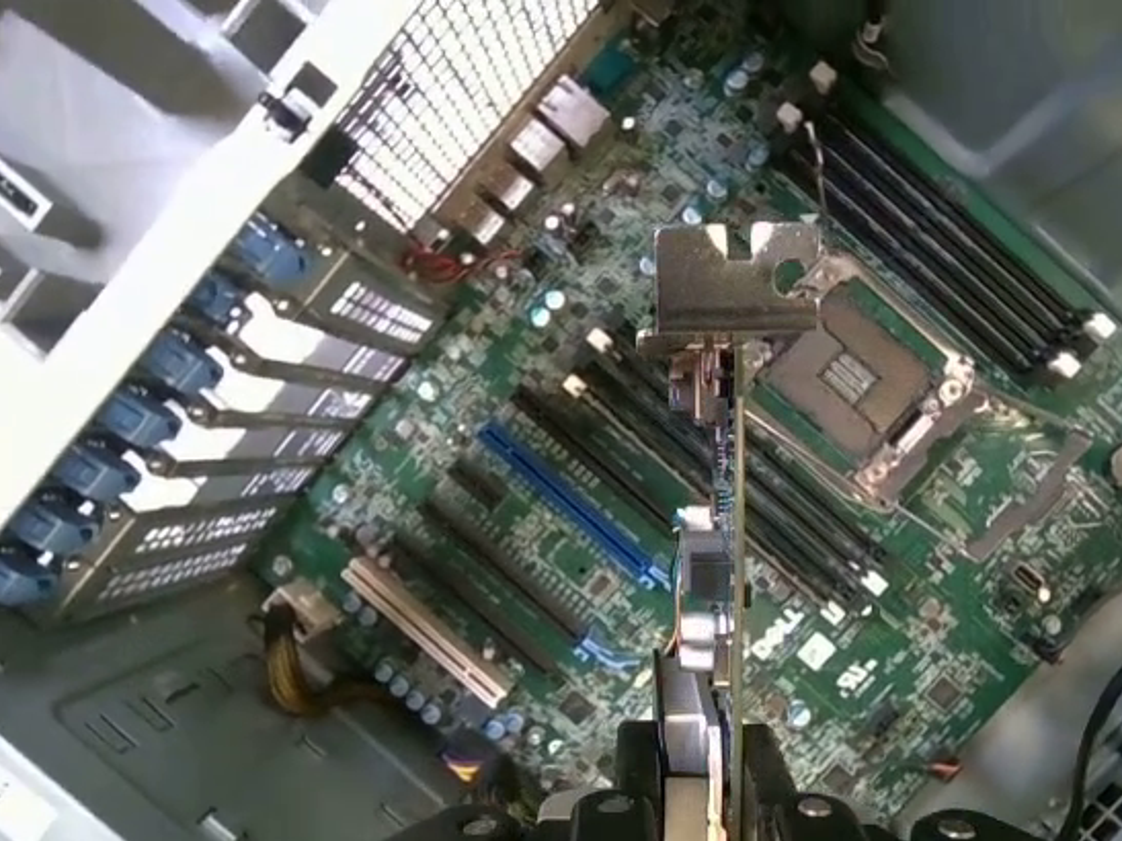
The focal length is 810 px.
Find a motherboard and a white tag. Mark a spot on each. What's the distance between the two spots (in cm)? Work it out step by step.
Motherboard: pixel (509, 491), depth ≈ 34.4 cm
White tag: pixel (13, 809), depth ≈ 20.7 cm
Gap across the image ≈ 13.7 cm
Depth gap = 34.4 - 20.7 = 13.7 cm
Total distance = sqrt(gap across the image^2 + depth gap^2) = sqrt(13.7^2 + 13.7^2) = 19.4 cm
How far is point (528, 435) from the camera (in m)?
0.342
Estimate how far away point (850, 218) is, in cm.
32.7
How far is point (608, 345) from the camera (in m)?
0.324
